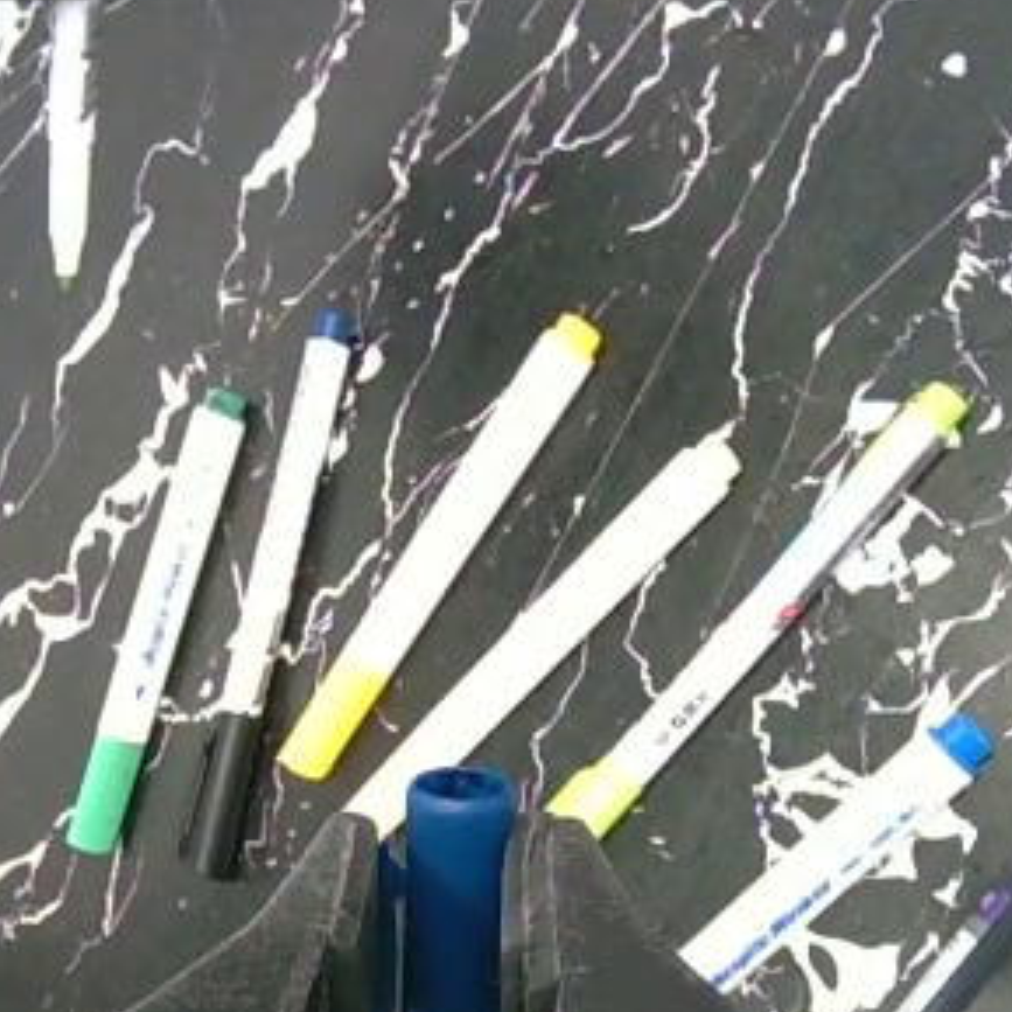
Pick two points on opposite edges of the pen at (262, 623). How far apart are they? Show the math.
Actual size ≈ 13.9 cm
Opposite edges: (205, 872), (334, 312)
Size in pixels = √((334 - 205)² + (872 - 312)²) = 575 px
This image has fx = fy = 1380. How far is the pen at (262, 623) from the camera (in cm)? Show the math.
Distance from the camera = focal length · actual size / size in pixels = 1380 · 13.9 / 575 = 33.4 cm
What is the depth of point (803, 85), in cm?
29.4
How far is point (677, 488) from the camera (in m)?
0.288
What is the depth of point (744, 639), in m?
0.279
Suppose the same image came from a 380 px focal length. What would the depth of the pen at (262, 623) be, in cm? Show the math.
Distance from the camera = focal length · actual size / size in pixels = 380 · 13.9 / 575 = 9.2 cm
